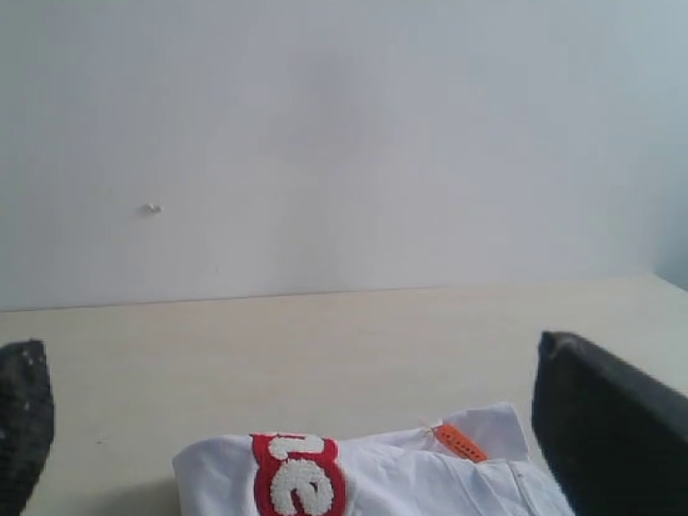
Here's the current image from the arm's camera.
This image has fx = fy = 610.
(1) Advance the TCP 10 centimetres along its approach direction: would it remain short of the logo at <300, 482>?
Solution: Yes
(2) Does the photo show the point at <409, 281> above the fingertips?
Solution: Yes
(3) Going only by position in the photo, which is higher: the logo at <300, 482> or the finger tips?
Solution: The finger tips
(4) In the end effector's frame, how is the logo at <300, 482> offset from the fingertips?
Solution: Right: 0.9 centimetres, down: 25.9 centimetres, forward: 24.5 centimetres
